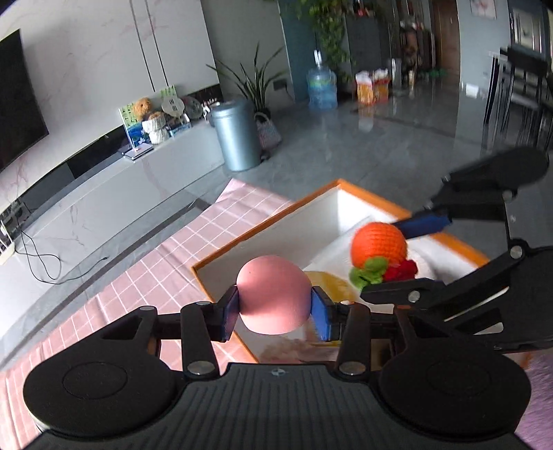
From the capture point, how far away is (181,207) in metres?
1.323

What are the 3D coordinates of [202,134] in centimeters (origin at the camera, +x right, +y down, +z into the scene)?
(-44.9, -58.0, 141.5)

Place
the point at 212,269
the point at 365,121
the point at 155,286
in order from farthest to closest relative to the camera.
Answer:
the point at 365,121
the point at 155,286
the point at 212,269

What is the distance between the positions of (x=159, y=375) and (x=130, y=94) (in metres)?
1.653

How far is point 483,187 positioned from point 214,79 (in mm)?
1853

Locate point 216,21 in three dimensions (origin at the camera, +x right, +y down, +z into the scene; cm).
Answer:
(-43.0, -149.1, 134.2)

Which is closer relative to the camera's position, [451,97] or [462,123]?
[462,123]

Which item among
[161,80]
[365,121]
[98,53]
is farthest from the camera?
[365,121]

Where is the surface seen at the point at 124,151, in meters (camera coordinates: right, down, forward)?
(-0.941, -0.494, 1.335)

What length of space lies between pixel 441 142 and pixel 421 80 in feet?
9.521

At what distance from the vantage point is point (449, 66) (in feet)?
12.936

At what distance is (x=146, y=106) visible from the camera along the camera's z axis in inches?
47.61

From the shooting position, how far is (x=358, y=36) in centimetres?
195.5

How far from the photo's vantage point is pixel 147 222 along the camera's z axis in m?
1.280

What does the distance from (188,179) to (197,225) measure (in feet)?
3.692

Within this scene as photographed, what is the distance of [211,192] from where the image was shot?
1375 millimetres

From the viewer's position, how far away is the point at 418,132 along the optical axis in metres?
1.578

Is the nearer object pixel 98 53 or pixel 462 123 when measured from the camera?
pixel 98 53

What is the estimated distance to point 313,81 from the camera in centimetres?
202.1

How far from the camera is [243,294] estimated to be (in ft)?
0.406

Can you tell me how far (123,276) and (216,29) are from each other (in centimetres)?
181.5

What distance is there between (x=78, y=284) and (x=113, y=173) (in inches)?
23.85

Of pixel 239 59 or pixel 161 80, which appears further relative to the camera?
pixel 239 59
